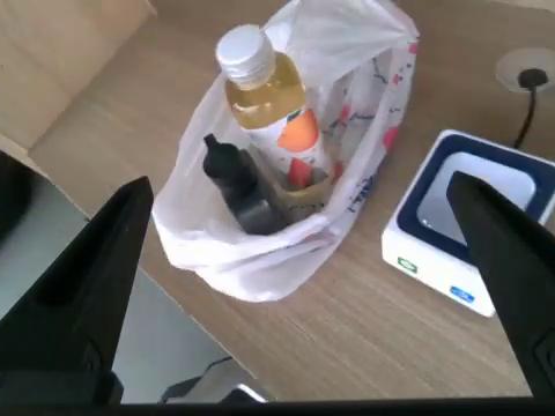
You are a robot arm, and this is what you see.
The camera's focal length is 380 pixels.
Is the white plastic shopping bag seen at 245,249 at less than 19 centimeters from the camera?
No.
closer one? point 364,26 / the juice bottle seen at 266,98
The juice bottle seen at 266,98.
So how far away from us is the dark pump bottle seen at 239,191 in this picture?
32.5 centimeters.
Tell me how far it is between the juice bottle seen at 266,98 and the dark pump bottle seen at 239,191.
8.1 centimeters.
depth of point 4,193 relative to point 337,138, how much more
107.6 centimeters.
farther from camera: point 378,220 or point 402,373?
Point 378,220.
